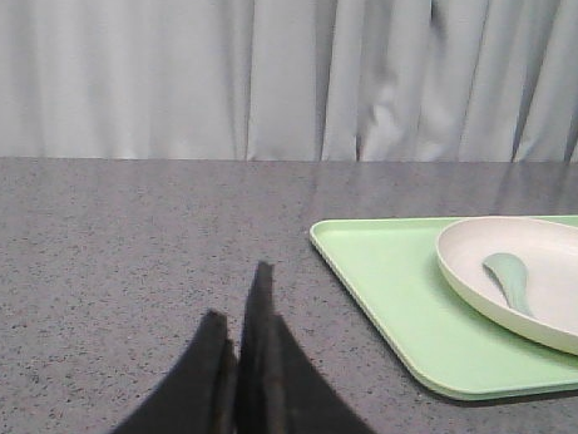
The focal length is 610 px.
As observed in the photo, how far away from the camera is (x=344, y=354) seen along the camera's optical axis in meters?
0.447

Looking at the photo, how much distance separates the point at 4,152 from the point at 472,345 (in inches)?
22.89

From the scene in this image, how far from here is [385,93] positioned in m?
0.866

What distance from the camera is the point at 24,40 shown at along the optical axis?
2.284ft

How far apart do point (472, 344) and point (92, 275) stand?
307 mm

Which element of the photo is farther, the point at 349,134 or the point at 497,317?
the point at 349,134

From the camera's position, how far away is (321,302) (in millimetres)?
510

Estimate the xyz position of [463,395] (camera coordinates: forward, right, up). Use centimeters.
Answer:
(41.1, 11.3, -11.6)

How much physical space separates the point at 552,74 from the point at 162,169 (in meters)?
0.580

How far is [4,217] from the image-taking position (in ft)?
1.924

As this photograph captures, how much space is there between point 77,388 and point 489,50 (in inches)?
28.73

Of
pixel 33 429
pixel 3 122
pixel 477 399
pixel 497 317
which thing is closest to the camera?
pixel 33 429

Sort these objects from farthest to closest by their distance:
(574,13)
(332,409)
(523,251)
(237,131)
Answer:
(574,13) → (237,131) → (523,251) → (332,409)

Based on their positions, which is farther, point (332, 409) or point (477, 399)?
point (477, 399)

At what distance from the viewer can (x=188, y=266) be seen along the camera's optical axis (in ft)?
1.769

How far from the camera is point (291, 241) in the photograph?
61.3cm

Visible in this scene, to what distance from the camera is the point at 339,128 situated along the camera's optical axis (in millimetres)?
860

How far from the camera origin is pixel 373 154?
0.899 meters

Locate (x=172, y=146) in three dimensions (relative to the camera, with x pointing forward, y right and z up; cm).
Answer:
(80.0, -15.3, 9.3)

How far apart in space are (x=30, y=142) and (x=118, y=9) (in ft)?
0.639

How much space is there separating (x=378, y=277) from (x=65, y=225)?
30.1cm

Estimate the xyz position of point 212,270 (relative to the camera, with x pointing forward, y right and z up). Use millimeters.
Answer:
(540, -68, -47)

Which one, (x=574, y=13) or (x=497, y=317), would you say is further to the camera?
(x=574, y=13)
